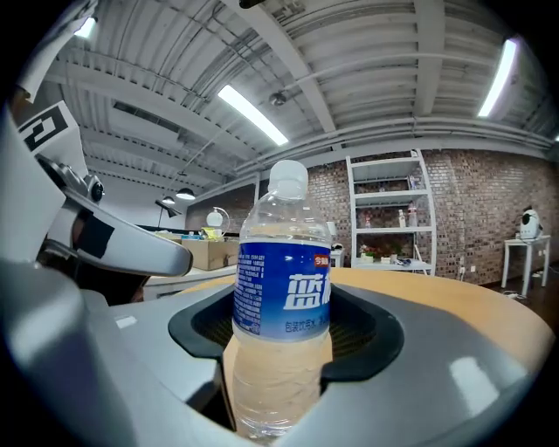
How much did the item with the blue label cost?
I can't tell its price from the photo.
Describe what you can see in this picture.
A clear plastic bottle with a white cap and blue label stands between dark gripper fingers, in a room with brick walls, a white shelf unit and long ceiling lights.
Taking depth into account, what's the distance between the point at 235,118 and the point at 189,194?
approximately 2.16m
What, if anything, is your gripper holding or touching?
A clear plastic bottle with a blue label
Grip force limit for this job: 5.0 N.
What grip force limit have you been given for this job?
The grip force limit is 5.0 N.
